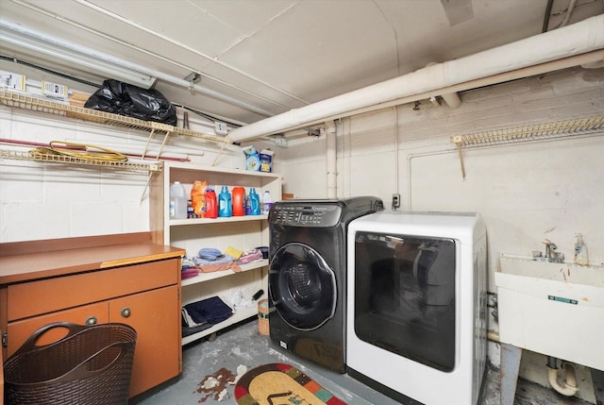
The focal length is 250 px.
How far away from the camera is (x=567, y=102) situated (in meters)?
1.62

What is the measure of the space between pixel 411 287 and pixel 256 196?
1.74 meters

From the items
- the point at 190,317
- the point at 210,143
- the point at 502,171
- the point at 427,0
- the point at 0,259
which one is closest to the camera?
the point at 427,0

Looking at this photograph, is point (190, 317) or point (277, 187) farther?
point (277, 187)

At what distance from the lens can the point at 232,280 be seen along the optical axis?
2.76m

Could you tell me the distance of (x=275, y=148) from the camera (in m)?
3.32

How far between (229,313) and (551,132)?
2869 millimetres

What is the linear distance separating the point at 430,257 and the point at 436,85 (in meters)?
0.97

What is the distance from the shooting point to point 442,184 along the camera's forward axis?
2.10m

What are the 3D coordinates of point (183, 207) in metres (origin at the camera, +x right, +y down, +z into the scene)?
(-1.00, 0.04, 2.13)

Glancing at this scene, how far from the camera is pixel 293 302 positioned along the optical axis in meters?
1.96

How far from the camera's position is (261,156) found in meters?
2.76

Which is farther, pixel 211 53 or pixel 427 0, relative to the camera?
pixel 211 53

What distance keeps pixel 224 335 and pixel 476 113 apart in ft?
9.36

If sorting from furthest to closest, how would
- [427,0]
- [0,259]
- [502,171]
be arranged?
[502,171]
[0,259]
[427,0]

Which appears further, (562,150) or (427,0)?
(562,150)

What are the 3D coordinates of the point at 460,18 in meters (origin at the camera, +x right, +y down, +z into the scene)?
(0.84, -0.98, 1.34)

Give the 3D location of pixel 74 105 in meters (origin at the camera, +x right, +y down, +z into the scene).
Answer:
(-1.58, -0.67, 1.74)

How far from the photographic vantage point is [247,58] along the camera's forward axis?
170 cm

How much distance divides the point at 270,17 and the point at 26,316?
1873mm

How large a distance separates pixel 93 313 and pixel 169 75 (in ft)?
5.22

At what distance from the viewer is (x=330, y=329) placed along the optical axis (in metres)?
1.70

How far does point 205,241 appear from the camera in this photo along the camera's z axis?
2.54m
